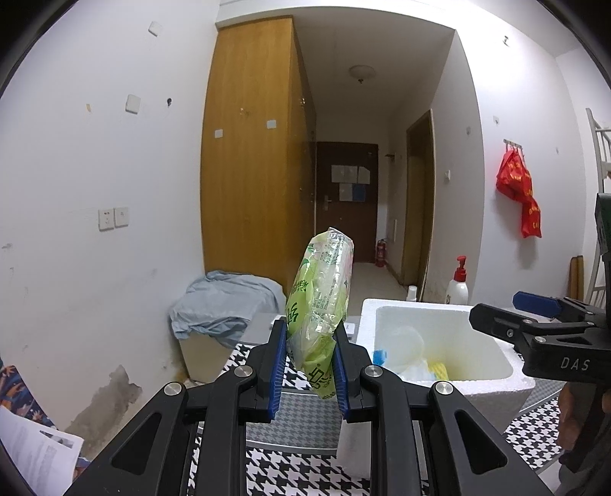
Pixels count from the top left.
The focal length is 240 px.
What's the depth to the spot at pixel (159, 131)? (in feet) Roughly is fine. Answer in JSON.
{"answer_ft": 3}
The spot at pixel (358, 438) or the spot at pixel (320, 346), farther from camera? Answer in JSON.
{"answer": "spot at pixel (358, 438)"}
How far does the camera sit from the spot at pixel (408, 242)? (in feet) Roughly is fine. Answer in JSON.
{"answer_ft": 9}
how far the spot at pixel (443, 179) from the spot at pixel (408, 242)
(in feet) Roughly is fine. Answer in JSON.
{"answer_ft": 4}
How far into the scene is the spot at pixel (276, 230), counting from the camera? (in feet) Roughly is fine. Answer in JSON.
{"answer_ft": 5}
